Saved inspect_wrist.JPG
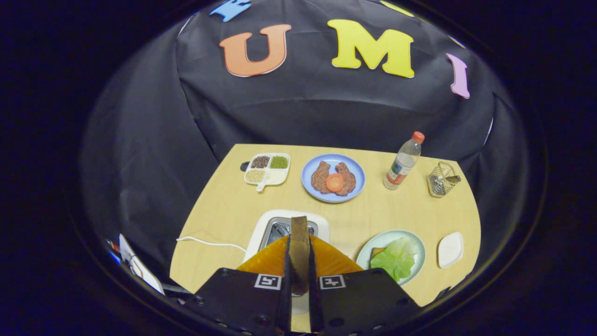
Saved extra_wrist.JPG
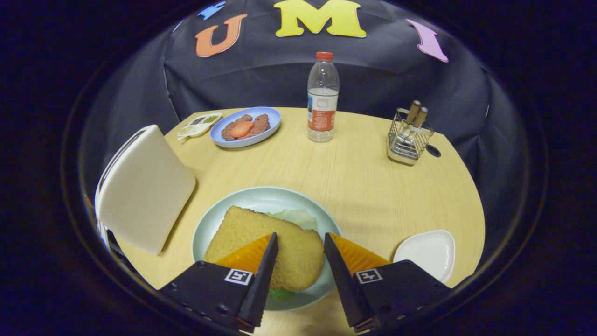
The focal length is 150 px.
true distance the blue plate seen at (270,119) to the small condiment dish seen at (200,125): 26.8 cm.
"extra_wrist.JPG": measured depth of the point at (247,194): 22.4 cm.
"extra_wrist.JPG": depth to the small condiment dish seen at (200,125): 42.0 cm.
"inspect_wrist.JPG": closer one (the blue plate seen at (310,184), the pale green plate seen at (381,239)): The pale green plate.
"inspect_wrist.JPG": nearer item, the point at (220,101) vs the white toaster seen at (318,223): The white toaster seen at (318,223).
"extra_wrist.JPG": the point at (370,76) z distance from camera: 43.0 cm.
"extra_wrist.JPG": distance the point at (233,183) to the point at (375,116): 62.6 cm.
